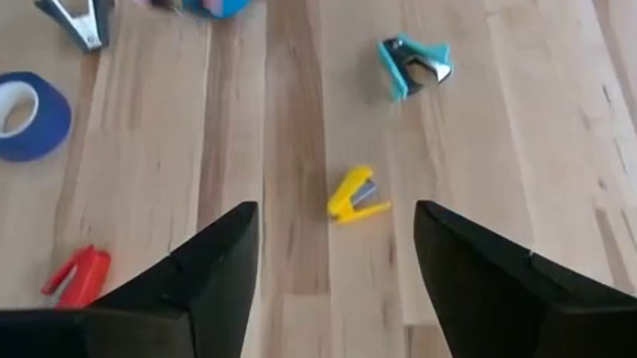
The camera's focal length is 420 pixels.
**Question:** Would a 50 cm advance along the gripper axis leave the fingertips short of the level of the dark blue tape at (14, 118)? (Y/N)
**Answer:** N.

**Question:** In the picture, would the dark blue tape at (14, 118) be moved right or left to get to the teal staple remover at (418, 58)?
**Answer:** Right.

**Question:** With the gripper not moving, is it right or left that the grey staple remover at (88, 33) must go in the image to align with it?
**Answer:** Right.

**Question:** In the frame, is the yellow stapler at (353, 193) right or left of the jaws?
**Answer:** Right.

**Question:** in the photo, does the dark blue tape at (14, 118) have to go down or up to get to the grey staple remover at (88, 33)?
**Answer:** Up.

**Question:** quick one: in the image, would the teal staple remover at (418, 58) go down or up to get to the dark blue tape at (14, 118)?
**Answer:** Down.

